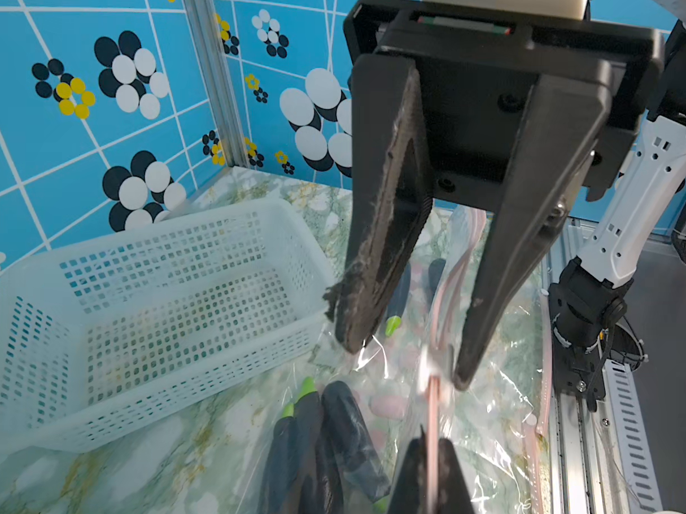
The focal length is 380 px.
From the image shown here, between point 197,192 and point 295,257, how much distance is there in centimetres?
38.2

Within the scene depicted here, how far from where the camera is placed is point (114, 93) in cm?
70.3

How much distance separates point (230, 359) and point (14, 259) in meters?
0.358

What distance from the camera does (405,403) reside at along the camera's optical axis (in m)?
0.510

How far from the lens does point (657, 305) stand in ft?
1.891

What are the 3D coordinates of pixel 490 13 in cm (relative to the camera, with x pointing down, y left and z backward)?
(-7.3, -4.7, -11.1)

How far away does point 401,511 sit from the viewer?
7.1cm

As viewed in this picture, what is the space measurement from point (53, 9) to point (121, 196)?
0.265m

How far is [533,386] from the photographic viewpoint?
502 mm

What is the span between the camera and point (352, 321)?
106 mm

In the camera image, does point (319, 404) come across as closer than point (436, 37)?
No

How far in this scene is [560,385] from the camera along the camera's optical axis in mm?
491

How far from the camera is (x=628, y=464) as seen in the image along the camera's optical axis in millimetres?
416

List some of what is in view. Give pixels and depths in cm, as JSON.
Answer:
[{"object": "white basket", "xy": [144, 302], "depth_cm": 65.3}]

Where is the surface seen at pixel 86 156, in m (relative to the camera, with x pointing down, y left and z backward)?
(-0.150, 0.387, -0.687)

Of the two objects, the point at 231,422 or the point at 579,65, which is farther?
the point at 231,422

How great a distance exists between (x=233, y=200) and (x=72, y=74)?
0.993 feet

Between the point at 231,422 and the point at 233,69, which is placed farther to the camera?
the point at 233,69
